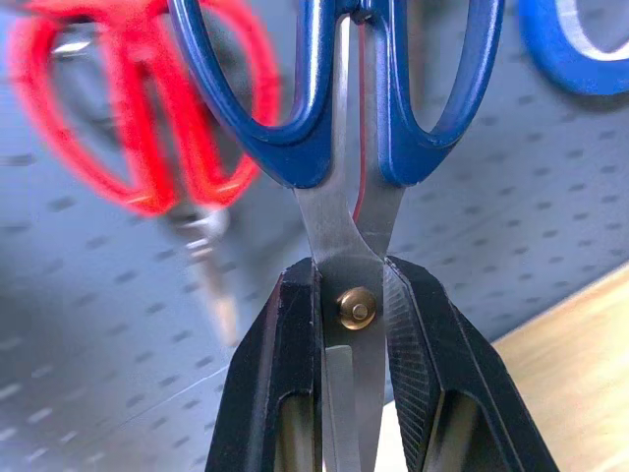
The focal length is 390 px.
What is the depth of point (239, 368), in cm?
6.6
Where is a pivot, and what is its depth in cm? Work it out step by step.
Position in the image: (355, 307)
Edges: (356, 287), (359, 329)
Span in the image = sqrt((359 - 356)**2 + (329 - 287)**2) = 42 px
Actual span ~ 1.1 cm
Distance = focal length * actual span / span in the image = 390 * 1.1 / 42 = 10.2 cm
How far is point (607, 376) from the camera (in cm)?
24.2
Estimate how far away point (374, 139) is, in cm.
8.5
